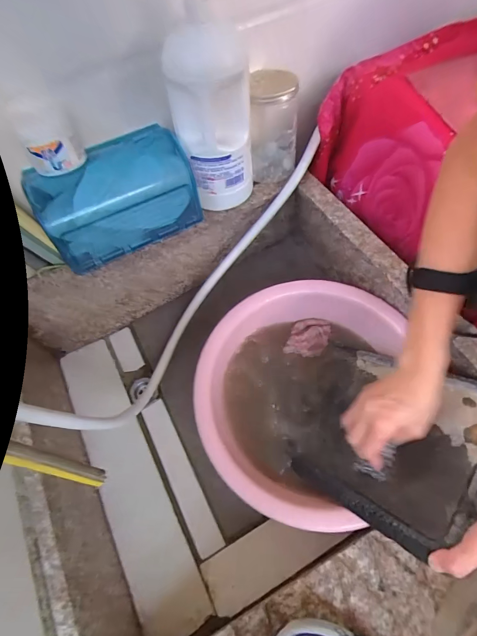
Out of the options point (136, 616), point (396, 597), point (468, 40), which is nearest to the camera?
point (396, 597)

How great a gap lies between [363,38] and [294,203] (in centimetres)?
33.1

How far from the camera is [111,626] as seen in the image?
0.405 meters

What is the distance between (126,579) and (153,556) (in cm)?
4.4

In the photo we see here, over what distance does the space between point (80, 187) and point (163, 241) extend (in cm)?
14.0

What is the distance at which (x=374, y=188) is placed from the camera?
59.6 cm

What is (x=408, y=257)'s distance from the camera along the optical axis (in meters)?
0.602

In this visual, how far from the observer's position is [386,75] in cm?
54.0

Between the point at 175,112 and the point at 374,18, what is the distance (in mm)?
441

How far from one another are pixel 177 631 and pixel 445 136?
79.4 centimetres

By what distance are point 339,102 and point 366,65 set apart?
0.200 feet

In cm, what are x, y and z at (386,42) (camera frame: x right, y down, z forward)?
(29.4, -54.6, 66.6)

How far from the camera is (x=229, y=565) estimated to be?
1.620 ft

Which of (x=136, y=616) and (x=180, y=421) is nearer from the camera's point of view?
(x=136, y=616)

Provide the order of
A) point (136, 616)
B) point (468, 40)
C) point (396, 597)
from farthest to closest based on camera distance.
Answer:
1. point (468, 40)
2. point (136, 616)
3. point (396, 597)

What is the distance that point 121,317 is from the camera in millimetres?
659

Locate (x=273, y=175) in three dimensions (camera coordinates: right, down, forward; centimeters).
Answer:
(6.2, -25.2, 59.4)

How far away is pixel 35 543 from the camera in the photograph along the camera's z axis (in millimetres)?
354

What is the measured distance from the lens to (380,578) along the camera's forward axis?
38.3cm

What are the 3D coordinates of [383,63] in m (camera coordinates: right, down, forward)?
(0.239, -0.419, 0.552)

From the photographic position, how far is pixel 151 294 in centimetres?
65.6

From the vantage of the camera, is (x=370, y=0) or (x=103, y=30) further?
(x=370, y=0)
